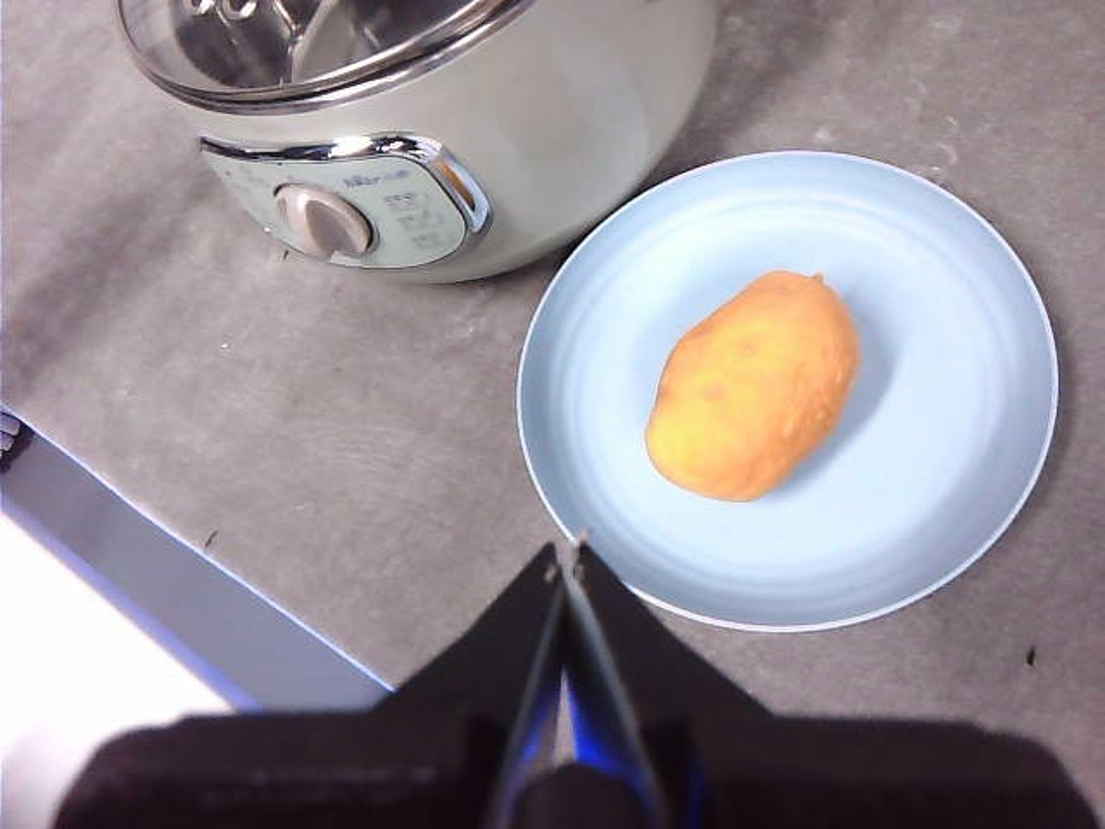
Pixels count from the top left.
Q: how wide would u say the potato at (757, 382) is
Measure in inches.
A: around 2.4 inches
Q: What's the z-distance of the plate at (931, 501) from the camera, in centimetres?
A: around 28.6 centimetres
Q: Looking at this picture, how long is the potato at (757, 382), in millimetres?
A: around 91 millimetres
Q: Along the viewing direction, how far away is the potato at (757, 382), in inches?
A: around 10.5 inches
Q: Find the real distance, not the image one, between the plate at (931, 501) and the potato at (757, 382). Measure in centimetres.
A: around 8.3 centimetres
